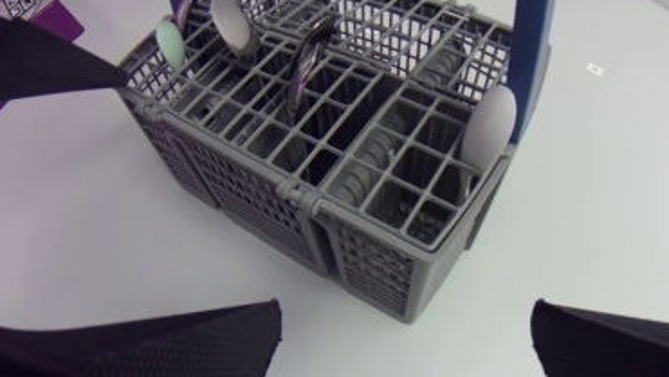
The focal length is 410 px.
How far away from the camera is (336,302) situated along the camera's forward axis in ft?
0.832

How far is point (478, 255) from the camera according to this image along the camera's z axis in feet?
0.847

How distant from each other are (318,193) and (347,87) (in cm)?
6.5

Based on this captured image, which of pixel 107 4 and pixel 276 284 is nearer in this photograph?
pixel 276 284

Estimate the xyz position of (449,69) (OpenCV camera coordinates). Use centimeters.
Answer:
(5.5, -5.9, 19.1)

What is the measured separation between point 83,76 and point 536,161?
0.308 metres

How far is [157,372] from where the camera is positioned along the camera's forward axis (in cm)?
6.2

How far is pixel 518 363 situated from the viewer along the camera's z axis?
21.6 cm

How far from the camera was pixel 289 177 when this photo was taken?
0.160 m

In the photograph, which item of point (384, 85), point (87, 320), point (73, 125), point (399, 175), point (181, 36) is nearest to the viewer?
point (399, 175)

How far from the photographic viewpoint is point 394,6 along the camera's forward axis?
0.221 m

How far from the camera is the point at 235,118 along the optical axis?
179mm

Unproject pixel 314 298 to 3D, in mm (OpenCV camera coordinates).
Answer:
(-14, 70, 256)

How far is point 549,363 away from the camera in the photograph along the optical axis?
0.298ft

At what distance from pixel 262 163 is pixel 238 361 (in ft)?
0.297

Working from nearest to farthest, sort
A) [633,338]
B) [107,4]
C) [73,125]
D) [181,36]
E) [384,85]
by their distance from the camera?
[633,338] → [384,85] → [181,36] → [73,125] → [107,4]

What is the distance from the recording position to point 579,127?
30.7 centimetres

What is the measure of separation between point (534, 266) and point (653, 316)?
10.1 cm

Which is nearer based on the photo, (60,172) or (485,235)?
(485,235)

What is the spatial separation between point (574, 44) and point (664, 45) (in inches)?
5.94

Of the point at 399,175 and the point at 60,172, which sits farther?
the point at 60,172

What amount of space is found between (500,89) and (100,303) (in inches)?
11.91

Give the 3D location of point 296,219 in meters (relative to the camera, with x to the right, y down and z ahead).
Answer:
(-0.019, 0.015, 0.202)
